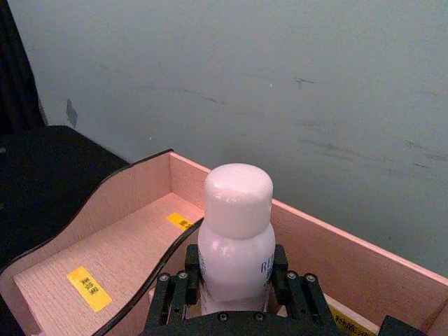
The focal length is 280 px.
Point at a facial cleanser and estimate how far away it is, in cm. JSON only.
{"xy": [236, 224], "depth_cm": 12.3}
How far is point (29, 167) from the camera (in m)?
0.547
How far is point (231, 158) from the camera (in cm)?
37.7
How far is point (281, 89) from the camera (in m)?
0.289
